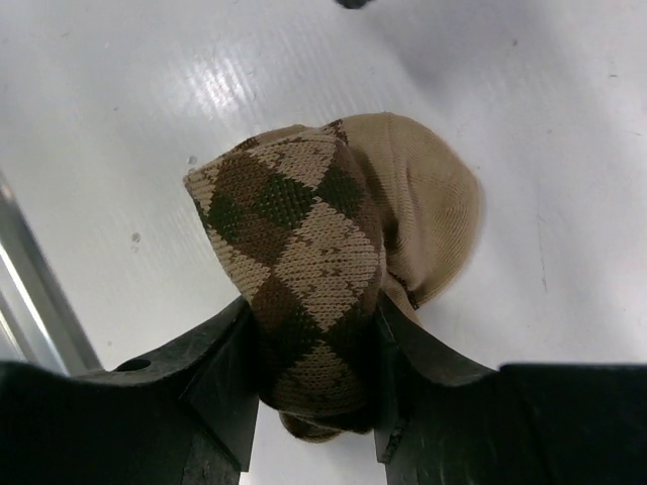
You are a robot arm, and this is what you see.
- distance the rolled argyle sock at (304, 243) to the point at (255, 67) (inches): 3.5
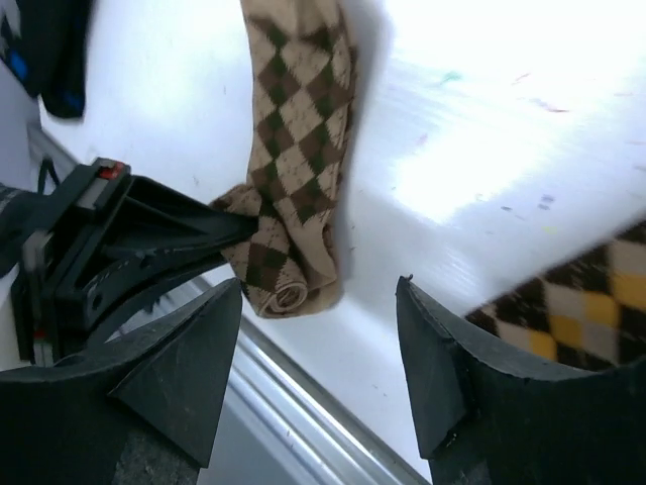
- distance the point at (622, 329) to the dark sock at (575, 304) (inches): 0.7
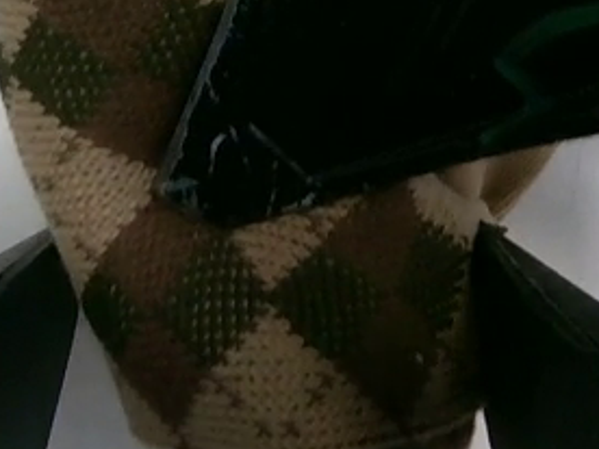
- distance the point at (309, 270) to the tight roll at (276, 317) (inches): 0.3
